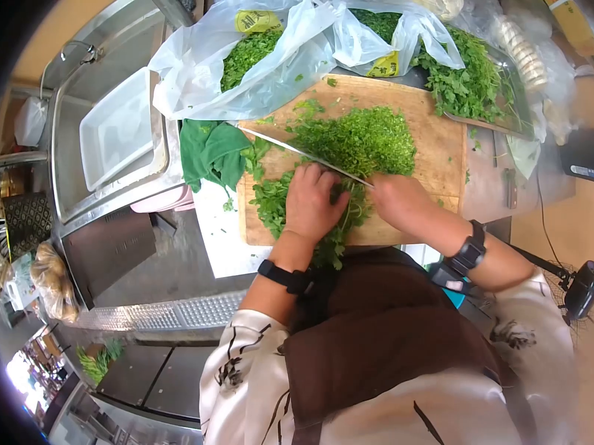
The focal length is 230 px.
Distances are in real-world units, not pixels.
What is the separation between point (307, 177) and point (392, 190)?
0.423ft

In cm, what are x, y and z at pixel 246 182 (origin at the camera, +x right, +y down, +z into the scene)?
(-9.4, -7.3, 41.6)

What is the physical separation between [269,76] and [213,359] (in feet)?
1.426

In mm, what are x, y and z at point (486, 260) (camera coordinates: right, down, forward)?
(245, 51, 221)

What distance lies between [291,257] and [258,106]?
258mm

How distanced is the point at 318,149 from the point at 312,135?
28mm

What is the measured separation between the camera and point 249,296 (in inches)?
12.44

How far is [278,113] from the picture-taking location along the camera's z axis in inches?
15.28

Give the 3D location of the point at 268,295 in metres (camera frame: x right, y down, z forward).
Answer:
(-0.042, 0.102, 0.311)

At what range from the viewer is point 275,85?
13.43 inches

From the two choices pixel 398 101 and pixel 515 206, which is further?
pixel 515 206

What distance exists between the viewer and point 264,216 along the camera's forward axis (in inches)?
15.79

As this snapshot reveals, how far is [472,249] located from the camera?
0.757ft

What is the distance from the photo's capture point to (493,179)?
43.1cm

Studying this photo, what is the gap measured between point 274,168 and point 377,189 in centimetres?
19.6

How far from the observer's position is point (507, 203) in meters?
0.436

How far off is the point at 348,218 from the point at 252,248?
209 mm

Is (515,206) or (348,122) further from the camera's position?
(515,206)

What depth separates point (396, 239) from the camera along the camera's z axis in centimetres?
43.0

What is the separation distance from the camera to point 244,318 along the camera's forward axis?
0.942ft
